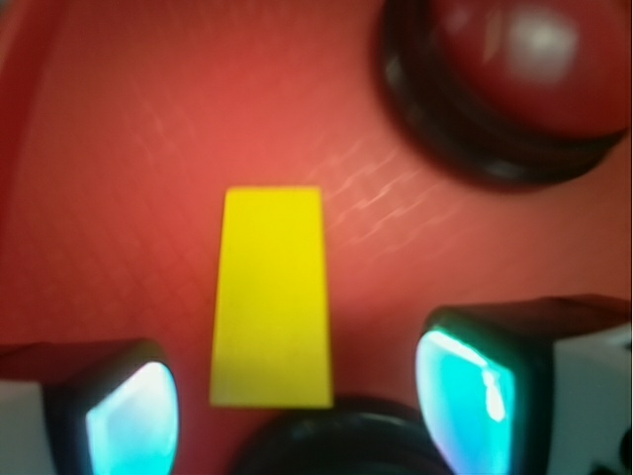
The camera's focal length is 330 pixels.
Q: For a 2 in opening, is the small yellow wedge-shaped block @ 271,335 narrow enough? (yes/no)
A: yes
